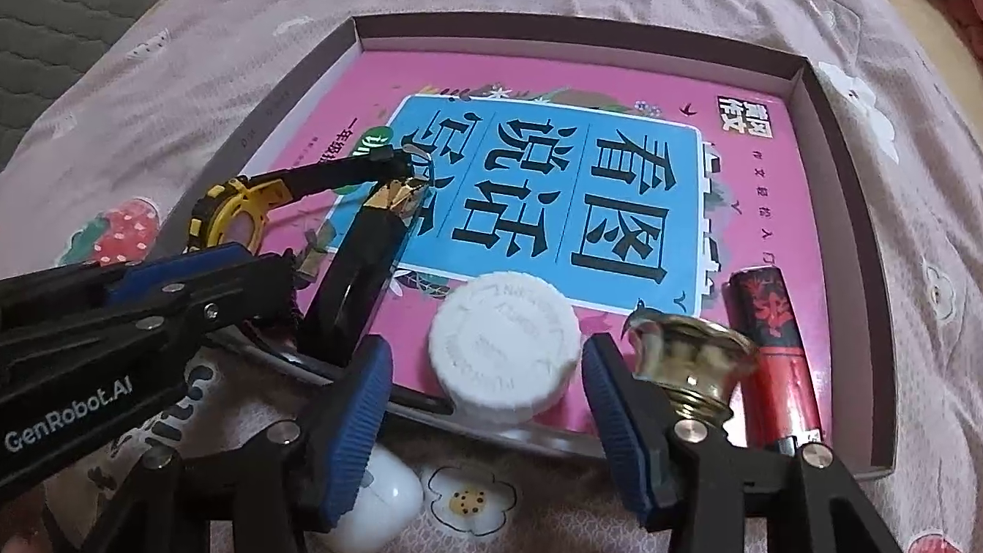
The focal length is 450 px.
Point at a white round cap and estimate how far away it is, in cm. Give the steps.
Location: (506, 350)
Endpoints: (439, 383), (572, 309)
Size in pixels = sqrt((572 - 439)**2 + (383 - 309)**2) = 152 px
Physical size ~ 4.8 cm
Depth = focal length * physical size / size in pixels = 450 * 4.8 / 152 = 14.2 cm
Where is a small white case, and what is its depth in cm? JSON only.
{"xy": [378, 507], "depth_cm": 12.7}
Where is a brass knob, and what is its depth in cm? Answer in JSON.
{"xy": [693, 361], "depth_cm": 10.7}
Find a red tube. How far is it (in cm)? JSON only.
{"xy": [777, 361], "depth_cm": 12.6}
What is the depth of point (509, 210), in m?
0.194
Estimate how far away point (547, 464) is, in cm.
13.9
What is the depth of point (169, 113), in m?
0.284
